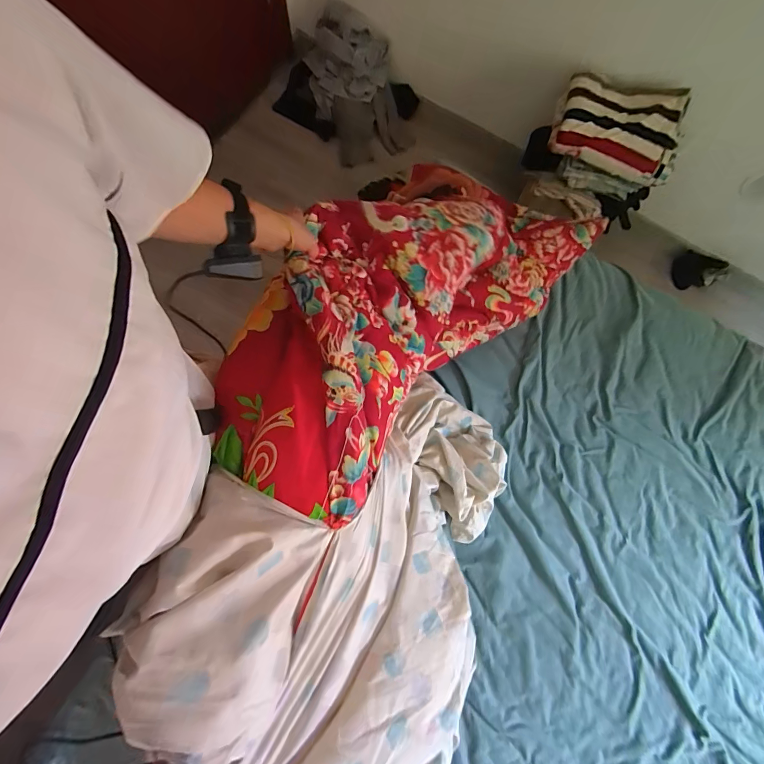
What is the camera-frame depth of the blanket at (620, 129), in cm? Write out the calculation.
Edges: (556, 112), (678, 142)
Actual size across the line of sight ≈ 35.7 cm
Apparent size = √((678 - 556)² + (142 - 112)²) = 126 px
Focal length ≈ 360 px
Depth = focal length · actual size / apparent size = 360 · 35.7 / 126 = 102.0 cm
